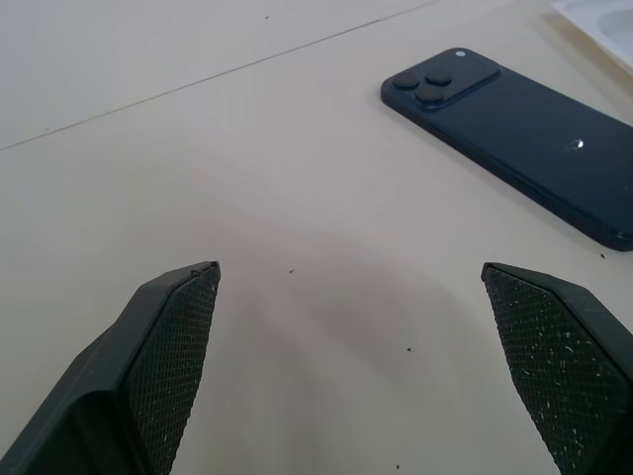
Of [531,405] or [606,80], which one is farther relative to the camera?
[606,80]

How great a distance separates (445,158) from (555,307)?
0.141 m

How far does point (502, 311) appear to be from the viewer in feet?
0.313

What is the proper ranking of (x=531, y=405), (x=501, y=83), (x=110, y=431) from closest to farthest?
(x=110, y=431) → (x=531, y=405) → (x=501, y=83)

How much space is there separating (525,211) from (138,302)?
0.552 feet

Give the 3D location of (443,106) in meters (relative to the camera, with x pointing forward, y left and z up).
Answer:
(0.206, -0.067, 0.070)

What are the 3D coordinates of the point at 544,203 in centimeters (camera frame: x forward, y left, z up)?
(17.2, -10.1, 1.6)

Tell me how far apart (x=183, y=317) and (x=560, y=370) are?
72 mm

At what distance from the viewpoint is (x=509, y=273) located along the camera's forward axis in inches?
3.56

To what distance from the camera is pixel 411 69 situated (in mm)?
229

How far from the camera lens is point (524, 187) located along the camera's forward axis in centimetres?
17.6

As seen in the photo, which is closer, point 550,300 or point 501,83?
point 550,300

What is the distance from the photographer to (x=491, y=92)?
21.3 cm

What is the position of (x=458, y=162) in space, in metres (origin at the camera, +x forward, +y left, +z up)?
(0.199, -0.072, 0.039)

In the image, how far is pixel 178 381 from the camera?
0.242ft

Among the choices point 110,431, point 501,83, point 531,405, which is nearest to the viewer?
point 110,431

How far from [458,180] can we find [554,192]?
0.137ft

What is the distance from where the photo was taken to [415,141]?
210 millimetres

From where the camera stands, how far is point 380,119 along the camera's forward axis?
0.733 ft

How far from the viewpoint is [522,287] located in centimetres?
8.5

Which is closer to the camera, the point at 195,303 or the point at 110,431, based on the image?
the point at 110,431

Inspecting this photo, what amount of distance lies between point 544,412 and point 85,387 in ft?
0.269

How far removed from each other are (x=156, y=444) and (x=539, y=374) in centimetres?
7.3
